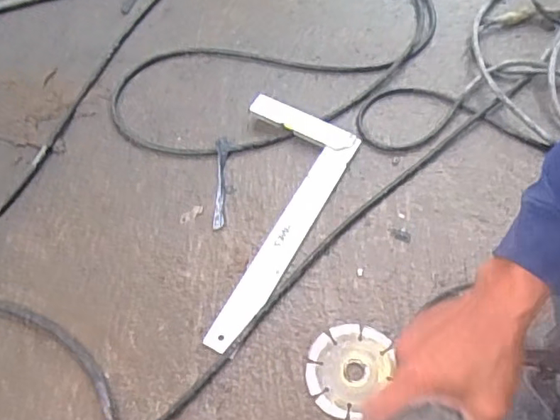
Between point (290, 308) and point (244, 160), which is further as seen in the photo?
point (244, 160)

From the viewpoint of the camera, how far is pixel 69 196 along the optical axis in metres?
0.745

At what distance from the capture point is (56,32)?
0.936 metres

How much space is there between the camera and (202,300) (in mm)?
654

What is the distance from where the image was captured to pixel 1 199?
2.436 feet

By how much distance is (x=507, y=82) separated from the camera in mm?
821

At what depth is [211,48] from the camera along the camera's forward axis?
905 mm

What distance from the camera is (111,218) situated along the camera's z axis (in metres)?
0.723

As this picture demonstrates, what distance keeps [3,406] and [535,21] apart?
95.3 centimetres

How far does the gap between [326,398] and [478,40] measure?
640 mm

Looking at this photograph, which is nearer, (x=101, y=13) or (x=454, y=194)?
(x=454, y=194)

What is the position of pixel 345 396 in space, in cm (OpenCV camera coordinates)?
(7.1, 20.3, 58.2)

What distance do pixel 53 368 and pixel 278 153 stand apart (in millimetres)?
399

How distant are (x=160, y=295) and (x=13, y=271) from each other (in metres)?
0.196

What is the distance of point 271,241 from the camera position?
2.263ft

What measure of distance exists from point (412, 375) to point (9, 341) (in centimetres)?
47.2

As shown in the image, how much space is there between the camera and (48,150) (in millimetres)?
788

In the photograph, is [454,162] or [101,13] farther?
[101,13]

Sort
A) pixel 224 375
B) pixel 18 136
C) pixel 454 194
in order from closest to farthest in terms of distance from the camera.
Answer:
pixel 224 375 < pixel 454 194 < pixel 18 136

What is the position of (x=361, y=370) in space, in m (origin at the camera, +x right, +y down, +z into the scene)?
(0.091, 0.179, 0.597)

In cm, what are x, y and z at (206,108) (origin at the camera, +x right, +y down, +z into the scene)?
(-11.4, -15.7, 83.1)

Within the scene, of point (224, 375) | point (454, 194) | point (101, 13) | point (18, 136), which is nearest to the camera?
point (224, 375)

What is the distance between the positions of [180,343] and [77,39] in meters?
0.590
